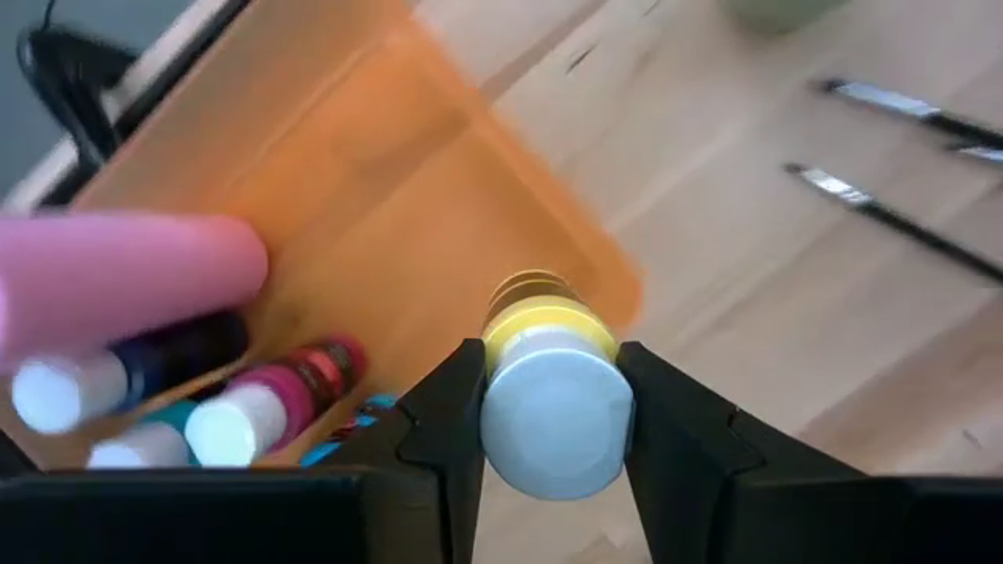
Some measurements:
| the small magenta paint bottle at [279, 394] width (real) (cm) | 3.1 |
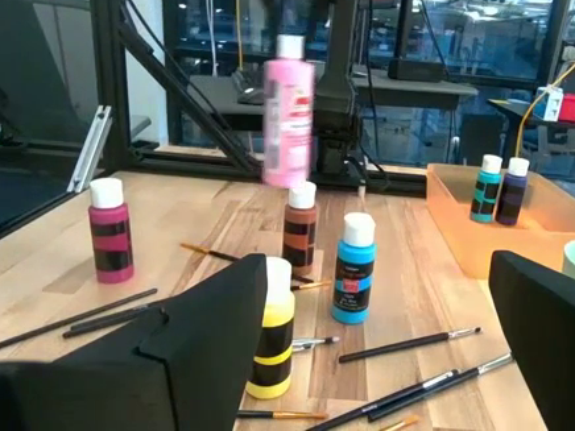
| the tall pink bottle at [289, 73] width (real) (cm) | 5.0 |
